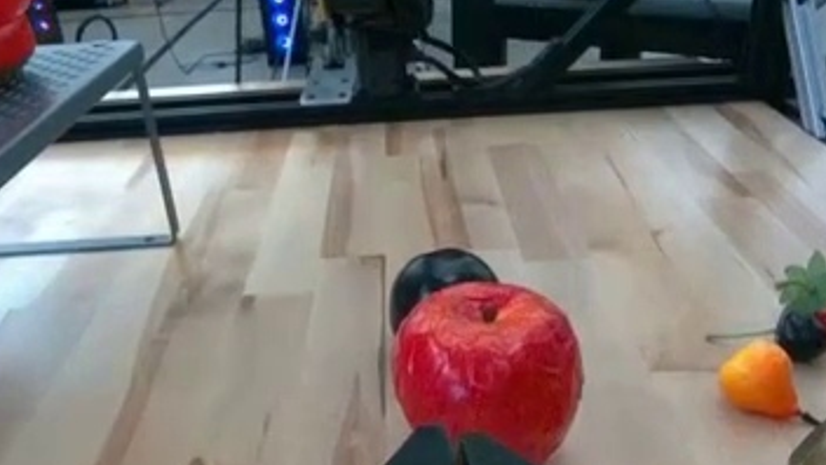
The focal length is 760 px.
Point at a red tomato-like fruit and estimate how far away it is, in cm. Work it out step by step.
Pixel: (486, 365)
Endpoints: (397, 334), (581, 392)
Span in the image = sqrt((581 - 397)**2 + (392 - 334)**2) = 193 px
Actual span ~ 7.8 cm
Distance from the camera = focal length * actual span / span in the image = 760 * 7.8 / 193 = 30.7 cm
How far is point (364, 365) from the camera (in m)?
0.427
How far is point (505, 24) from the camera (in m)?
1.746
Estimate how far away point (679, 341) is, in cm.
42.8
